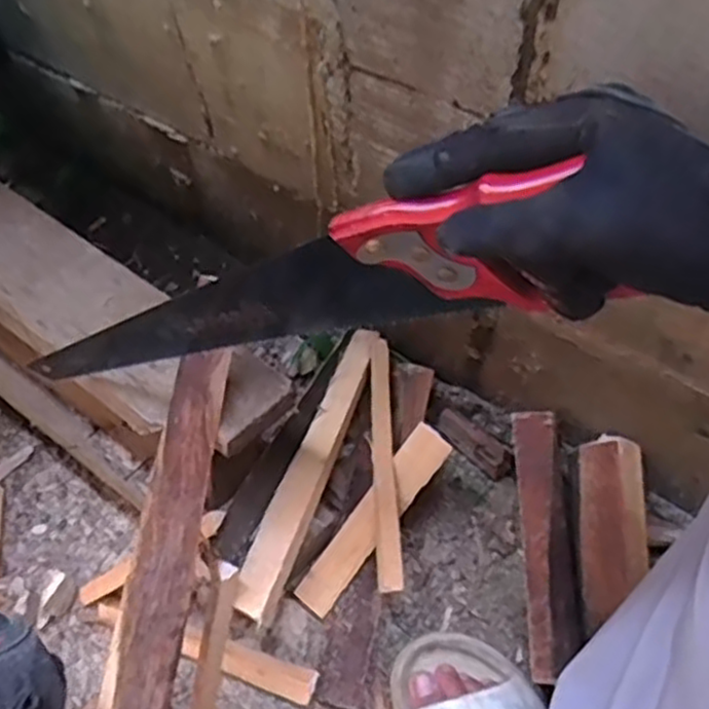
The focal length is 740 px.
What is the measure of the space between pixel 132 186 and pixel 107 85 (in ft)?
0.542

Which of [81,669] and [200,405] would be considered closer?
[200,405]

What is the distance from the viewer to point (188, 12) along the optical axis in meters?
0.621

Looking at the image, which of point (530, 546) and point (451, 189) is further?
point (530, 546)

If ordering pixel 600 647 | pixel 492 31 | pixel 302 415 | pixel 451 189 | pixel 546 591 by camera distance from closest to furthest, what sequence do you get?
pixel 451 189
pixel 492 31
pixel 600 647
pixel 546 591
pixel 302 415

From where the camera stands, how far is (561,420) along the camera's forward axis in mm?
741

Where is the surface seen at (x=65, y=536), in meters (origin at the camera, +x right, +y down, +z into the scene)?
(-0.299, 0.189, 0.770)

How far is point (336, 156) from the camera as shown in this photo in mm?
637

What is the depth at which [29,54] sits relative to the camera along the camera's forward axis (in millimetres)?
856

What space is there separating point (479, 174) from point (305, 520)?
1.330 feet

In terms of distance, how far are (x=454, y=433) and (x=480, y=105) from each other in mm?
386

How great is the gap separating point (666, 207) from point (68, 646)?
0.665 metres

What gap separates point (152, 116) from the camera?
31.14 inches

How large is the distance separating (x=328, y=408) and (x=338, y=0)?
15.17 inches

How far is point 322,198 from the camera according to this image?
701mm

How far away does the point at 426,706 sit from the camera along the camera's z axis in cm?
62.5

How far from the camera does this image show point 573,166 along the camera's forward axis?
324 millimetres

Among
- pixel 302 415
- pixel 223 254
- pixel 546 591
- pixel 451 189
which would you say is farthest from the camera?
pixel 223 254

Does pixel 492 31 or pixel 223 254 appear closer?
pixel 492 31

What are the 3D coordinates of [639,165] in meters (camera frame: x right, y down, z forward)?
(0.117, -0.077, 0.305)

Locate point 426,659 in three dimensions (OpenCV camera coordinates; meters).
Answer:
(0.065, 0.272, 0.664)

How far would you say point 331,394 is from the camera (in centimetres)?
76.8
